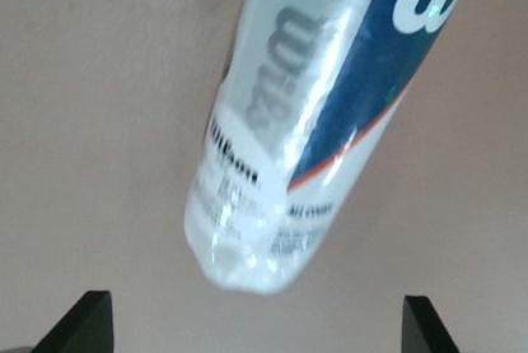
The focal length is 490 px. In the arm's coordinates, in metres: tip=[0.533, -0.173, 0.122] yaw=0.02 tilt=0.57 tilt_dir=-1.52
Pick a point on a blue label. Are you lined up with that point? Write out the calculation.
Blue label: pixel (353, 57)
Where the gripper would land: (260, 204)
Gap right in the image ~ 0.035 m
Gap up in the image ~ 0.069 m
Image right, in the arm's axes = (cos(yaw), sin(yaw)) = (cos(0.02), sin(0.02)) = (1.000, 0.020)
Image up, in the arm's axes = (-sin(yaw), cos(yaw)) = (-0.020, 1.000)
Move = gap right * image right + gap up * image up = 0.035 * (1.000, 0.020) + 0.069 * (-0.020, 1.000) = (0.034, 0.070) m
Target = tip + move = (0.533, -0.173) + (0.034, 0.070) = (0.567, -0.103) m
Length of the move = sqrt(0.034**2 + 0.070**2) = 0.078 m
Lined up (within 0.02 m)? 0.078 >= 0.02, so no
